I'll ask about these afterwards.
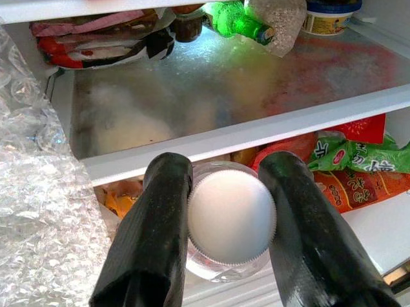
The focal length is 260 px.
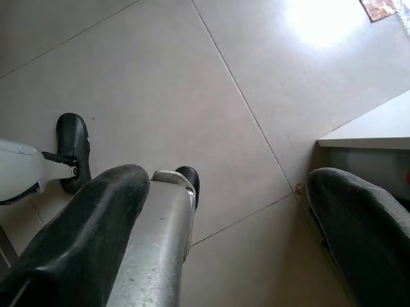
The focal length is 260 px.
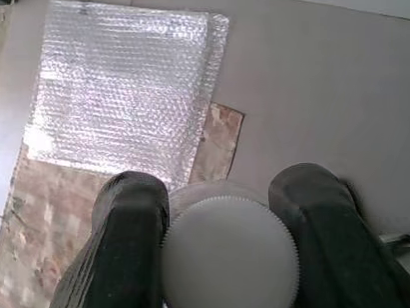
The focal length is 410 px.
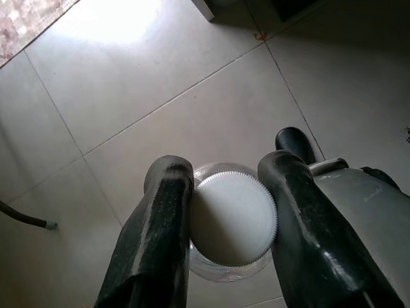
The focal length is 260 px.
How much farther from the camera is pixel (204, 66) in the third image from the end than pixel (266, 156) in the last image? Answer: 0.517 meters
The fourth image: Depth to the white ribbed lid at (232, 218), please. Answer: about 0.077 meters
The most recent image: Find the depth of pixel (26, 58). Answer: about 0.748 meters
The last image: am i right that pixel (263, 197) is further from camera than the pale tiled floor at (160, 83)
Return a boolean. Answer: false
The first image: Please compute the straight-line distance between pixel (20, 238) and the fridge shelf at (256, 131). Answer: about 0.229 meters
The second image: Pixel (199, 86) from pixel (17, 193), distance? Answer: about 0.416 meters
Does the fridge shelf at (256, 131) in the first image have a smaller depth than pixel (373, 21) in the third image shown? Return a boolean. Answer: true
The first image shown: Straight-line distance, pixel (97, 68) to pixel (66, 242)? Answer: about 0.341 meters
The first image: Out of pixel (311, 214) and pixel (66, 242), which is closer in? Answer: pixel (311, 214)
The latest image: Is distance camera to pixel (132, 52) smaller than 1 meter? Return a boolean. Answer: true
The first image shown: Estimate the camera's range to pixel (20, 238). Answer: about 0.108 meters
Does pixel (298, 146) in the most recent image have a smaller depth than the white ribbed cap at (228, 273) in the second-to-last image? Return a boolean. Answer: false
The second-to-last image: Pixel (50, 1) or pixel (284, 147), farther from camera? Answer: pixel (50, 1)
